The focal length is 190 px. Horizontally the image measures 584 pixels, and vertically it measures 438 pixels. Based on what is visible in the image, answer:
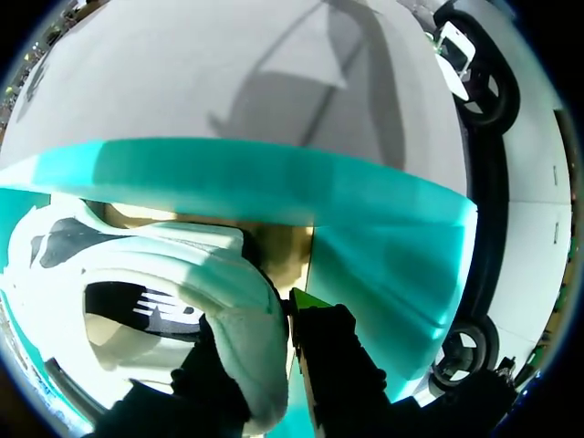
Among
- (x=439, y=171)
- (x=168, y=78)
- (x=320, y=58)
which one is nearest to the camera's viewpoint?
(x=168, y=78)

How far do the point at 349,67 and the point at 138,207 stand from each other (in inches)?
10.89

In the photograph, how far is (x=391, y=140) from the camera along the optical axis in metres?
0.185

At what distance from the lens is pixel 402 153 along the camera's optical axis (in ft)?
0.618

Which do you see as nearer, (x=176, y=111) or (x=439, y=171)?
(x=176, y=111)

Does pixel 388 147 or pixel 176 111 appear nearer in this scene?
pixel 176 111

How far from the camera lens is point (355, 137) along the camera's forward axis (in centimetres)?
17.7

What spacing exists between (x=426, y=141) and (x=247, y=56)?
0.818 ft

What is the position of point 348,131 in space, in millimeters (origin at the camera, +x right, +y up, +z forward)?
(65, 87, 176)

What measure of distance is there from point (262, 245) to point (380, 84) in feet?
0.791

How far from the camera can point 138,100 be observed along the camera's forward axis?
13.8cm

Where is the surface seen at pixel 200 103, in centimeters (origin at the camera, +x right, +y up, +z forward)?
(-8.2, 11.1, 15.2)

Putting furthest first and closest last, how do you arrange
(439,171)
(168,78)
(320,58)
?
(439,171)
(320,58)
(168,78)

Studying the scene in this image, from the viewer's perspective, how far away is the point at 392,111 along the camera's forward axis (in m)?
0.185

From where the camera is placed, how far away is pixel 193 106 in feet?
0.495

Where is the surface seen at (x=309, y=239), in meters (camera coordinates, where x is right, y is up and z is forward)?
(0.022, -0.019, 0.166)

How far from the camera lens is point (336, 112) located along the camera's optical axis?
0.173 m

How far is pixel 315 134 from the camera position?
6.72 inches

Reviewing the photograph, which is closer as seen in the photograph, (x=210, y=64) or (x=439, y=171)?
(x=210, y=64)

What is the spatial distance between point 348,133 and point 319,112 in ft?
0.117

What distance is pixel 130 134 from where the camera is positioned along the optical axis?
0.140 m

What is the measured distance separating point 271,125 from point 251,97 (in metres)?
0.038

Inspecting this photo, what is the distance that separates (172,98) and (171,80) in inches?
1.09
